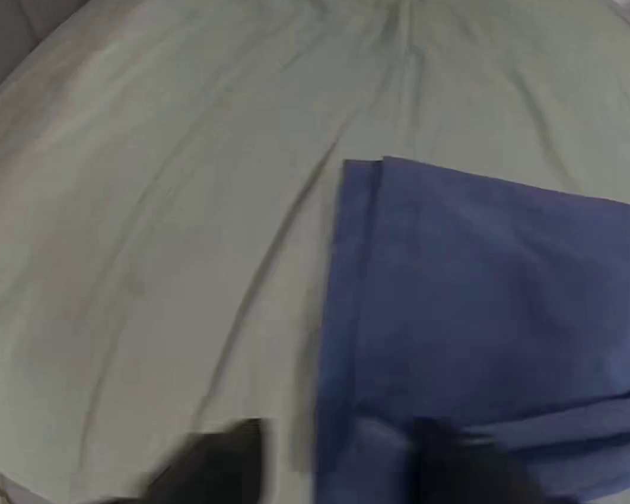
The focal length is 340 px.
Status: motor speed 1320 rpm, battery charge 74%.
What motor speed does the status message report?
1320 rpm
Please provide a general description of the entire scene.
A piece of blue fabric, apparently folded, lies on a wrinkled, pale covering. Blurred dark shapes, which appear to be the gripper's fingers, are visible along the bottom edge of the image.
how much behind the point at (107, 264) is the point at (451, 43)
97 mm
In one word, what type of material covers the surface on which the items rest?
Fabric
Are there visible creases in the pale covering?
Yes, there are several.
